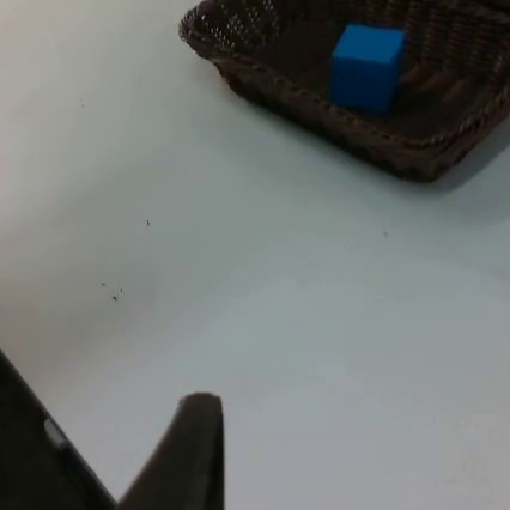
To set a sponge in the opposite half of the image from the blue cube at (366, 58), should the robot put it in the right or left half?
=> left
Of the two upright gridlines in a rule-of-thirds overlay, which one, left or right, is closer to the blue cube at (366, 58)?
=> right
